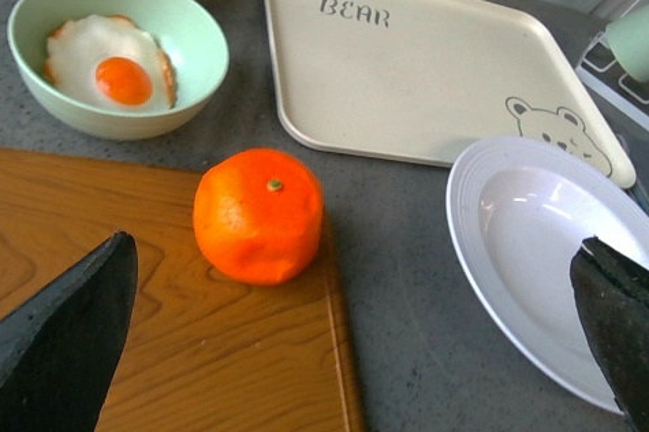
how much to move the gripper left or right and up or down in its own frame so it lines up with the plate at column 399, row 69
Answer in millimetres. right 84 millimetres and down 133 millimetres
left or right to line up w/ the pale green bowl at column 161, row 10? left
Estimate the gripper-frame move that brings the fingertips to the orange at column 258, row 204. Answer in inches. left 1.2 inches, down 3.8 inches and forward 5.7 inches
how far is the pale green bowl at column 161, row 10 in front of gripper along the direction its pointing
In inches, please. 12.1 inches
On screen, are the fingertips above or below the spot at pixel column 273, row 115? below
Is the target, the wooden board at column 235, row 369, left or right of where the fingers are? left
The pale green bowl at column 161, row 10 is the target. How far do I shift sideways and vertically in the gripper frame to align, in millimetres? left 109 millimetres and down 47 millimetres
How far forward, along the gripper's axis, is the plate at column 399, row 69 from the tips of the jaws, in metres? 0.402 metres
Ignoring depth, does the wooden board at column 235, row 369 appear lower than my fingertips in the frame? yes
